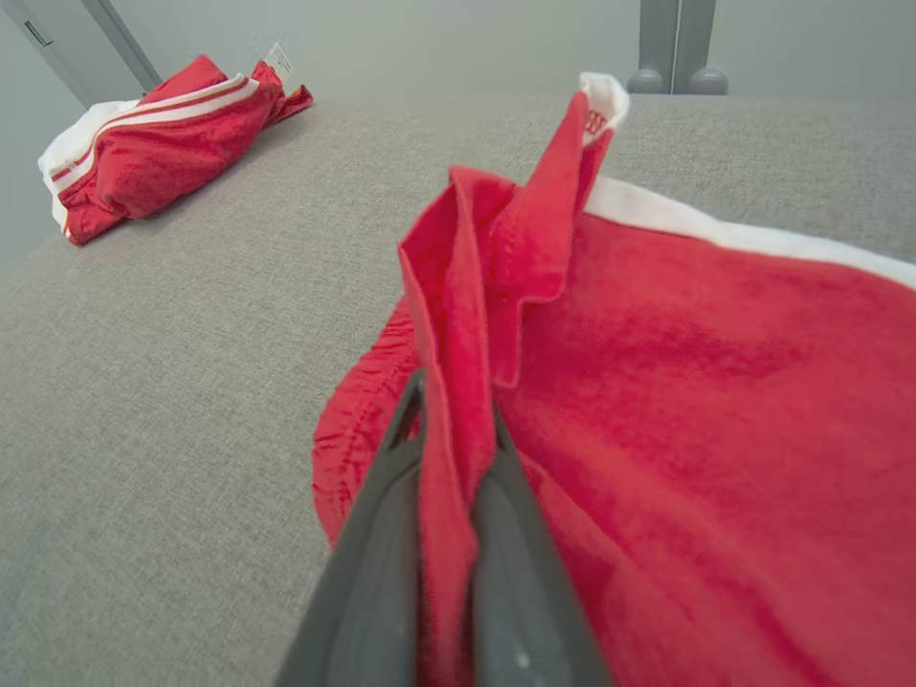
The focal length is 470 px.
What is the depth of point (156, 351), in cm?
24.7
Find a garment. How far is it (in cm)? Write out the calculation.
Location: (150, 146)
Endpoints: (53, 194), (280, 80)
Size in pixels = sqrt((280 - 53)^2 + (194 - 80)^2) = 254 px
Real size: about 18.7 cm
Depth = focal length * real size / size in pixels = 470 * 18.7 / 254 = 34.6 cm
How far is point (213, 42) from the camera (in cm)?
83.8
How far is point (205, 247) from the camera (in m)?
0.293
